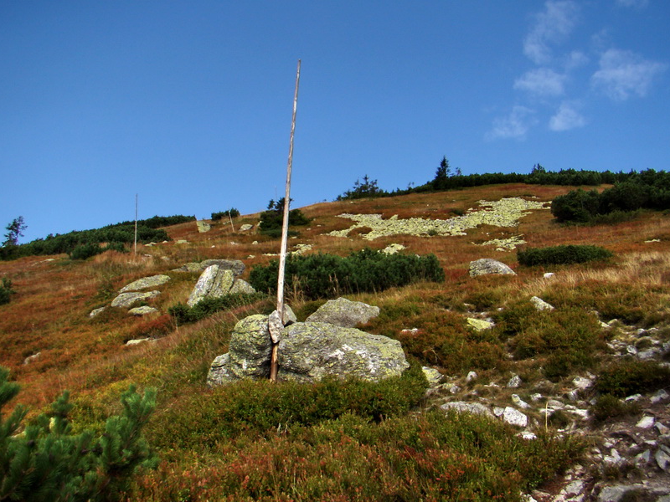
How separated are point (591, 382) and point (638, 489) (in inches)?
102

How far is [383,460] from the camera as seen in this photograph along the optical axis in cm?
452

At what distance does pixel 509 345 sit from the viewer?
7810 millimetres

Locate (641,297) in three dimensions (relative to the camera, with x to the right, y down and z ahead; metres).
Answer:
(6.86, 1.04, 8.33)

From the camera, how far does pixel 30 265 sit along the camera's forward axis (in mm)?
35802

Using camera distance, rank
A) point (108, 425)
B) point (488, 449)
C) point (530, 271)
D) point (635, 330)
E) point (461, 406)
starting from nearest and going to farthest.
point (108, 425) < point (488, 449) < point (461, 406) < point (635, 330) < point (530, 271)

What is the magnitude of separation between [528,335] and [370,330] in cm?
360

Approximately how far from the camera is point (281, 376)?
7.45 m

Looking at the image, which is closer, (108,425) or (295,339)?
(108,425)

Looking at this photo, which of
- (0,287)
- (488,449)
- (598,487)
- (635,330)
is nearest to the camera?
(598,487)

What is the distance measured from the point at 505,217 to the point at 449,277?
29009 millimetres

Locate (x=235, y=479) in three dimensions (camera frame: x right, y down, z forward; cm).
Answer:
(-113, 263, 442)

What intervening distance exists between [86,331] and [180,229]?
120 feet

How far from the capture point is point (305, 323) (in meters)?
8.11

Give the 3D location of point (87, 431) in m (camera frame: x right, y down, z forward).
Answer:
(-1.80, 1.32, 2.84)

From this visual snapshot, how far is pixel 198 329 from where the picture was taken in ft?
40.6

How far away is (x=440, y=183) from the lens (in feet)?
228

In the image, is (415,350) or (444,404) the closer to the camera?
(444,404)

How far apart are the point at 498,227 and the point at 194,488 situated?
36234 mm

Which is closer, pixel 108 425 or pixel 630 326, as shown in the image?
pixel 108 425

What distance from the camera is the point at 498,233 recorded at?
32.3 m

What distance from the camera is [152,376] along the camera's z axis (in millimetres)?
9557

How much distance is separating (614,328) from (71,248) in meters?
48.8
